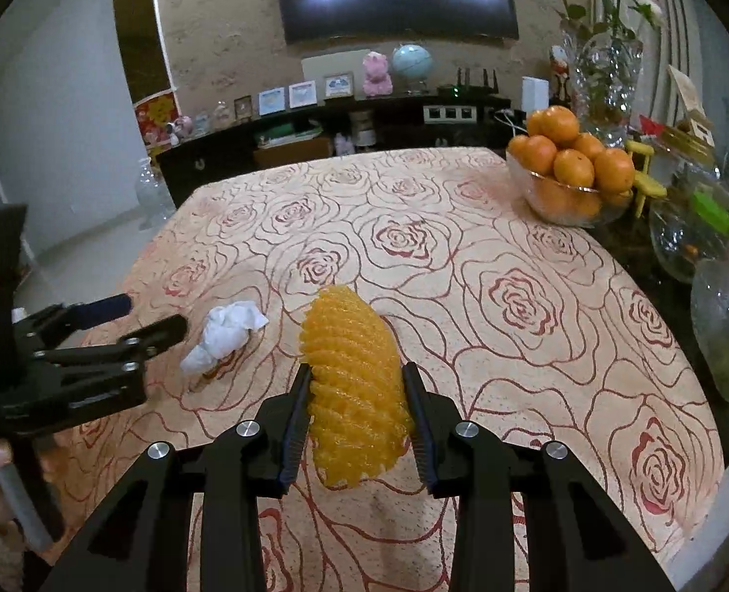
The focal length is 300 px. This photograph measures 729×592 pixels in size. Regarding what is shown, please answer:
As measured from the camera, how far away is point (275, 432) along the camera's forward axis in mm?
77

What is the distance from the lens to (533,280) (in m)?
0.25

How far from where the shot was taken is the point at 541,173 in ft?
0.91

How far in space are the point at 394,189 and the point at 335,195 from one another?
0.09 metres

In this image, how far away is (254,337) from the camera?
23.6 centimetres

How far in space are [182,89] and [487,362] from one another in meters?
2.01

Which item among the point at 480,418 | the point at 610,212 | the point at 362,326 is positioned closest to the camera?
the point at 362,326

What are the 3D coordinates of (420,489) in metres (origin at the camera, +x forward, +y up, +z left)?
(0.139, -0.105, -0.031)

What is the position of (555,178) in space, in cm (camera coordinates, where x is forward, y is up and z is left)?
(27.2, 13.1, -21.3)

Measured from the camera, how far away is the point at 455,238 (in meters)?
0.31

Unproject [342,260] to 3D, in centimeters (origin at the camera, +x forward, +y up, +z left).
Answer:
(30.2, 3.5, 2.2)

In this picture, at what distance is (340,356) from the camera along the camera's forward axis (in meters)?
0.11

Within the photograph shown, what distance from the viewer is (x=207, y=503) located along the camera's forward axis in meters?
0.05

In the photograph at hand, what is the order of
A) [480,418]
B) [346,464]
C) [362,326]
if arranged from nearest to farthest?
1. [346,464]
2. [362,326]
3. [480,418]

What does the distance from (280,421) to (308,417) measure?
0.02 meters

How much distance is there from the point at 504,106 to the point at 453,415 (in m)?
1.43

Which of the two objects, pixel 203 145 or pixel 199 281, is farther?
pixel 203 145

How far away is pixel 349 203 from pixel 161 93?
5.974 ft

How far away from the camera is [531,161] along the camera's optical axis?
0.913 ft

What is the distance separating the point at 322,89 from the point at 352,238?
116.2cm

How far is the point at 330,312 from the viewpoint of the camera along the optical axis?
0.426 ft

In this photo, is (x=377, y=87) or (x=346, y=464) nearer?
(x=346, y=464)

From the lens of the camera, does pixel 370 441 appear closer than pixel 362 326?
Yes
